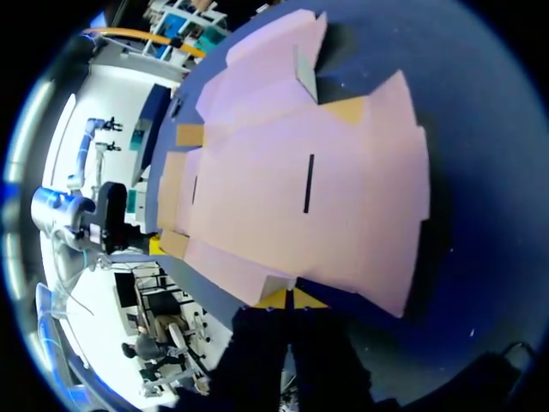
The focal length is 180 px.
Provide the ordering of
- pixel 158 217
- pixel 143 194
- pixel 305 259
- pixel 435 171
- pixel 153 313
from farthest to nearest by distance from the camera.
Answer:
1. pixel 143 194
2. pixel 153 313
3. pixel 158 217
4. pixel 305 259
5. pixel 435 171

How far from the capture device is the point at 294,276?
131mm

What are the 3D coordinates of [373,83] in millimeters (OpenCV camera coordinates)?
(67, -106, 97)

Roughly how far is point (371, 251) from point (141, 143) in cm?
191.7

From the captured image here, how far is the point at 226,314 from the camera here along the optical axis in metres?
0.189

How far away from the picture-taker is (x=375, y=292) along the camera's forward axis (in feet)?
0.315

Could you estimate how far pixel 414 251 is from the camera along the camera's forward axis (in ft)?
0.276

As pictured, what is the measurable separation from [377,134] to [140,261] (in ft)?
6.227

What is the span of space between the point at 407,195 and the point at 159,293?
270.1 cm

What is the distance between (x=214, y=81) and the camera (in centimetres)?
23.3

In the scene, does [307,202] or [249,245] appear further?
[249,245]

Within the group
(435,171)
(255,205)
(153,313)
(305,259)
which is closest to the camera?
(435,171)

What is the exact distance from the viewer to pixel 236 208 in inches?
6.96

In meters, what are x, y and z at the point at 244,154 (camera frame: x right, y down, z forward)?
(-0.044, -0.069, 0.175)

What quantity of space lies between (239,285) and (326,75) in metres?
0.214

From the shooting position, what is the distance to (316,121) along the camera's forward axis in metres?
0.126

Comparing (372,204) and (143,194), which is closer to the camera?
(372,204)

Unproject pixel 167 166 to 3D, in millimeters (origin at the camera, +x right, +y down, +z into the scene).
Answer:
(-201, -92, 244)

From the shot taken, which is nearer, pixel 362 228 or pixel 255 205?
pixel 362 228

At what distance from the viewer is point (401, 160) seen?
0.293 feet

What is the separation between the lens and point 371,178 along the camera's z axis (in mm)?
102

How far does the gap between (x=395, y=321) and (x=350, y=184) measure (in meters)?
0.095

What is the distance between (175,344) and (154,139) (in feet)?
8.149
